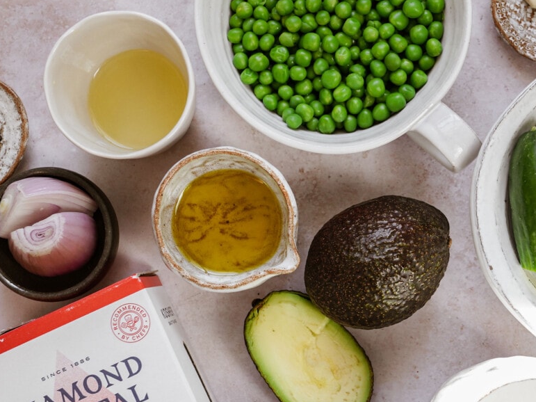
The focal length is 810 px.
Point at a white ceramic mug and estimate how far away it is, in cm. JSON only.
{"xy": [87, 62], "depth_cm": 52.2}
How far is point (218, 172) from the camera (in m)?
0.525
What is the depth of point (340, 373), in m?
0.523
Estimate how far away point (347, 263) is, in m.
0.482
